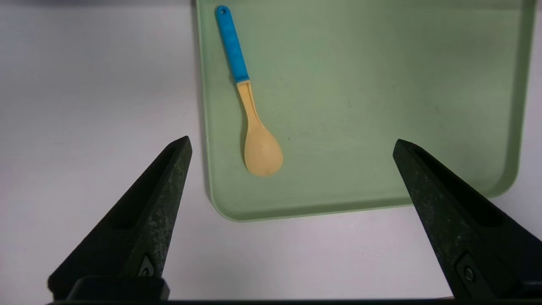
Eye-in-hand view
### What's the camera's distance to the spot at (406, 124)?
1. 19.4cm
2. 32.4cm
2

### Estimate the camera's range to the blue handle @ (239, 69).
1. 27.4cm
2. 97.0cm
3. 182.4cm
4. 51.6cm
1

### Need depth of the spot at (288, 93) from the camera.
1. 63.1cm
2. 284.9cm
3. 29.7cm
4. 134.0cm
3

